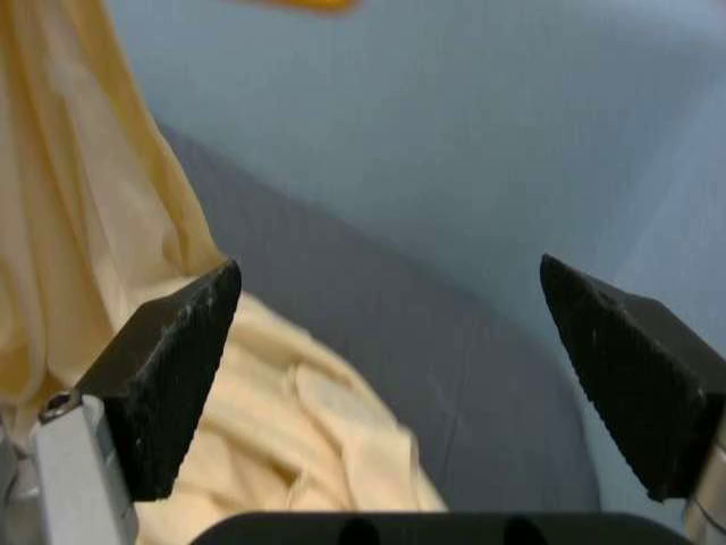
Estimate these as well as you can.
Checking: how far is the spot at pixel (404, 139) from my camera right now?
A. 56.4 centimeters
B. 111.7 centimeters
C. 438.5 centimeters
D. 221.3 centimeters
A
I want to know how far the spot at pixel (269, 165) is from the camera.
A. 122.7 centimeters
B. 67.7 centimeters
B
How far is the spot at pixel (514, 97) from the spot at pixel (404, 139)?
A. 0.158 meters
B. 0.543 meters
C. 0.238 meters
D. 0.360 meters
A
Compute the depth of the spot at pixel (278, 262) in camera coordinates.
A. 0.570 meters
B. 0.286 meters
A
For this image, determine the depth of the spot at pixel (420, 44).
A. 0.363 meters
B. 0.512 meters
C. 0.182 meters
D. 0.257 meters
B
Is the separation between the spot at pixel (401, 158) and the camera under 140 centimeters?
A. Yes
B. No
A
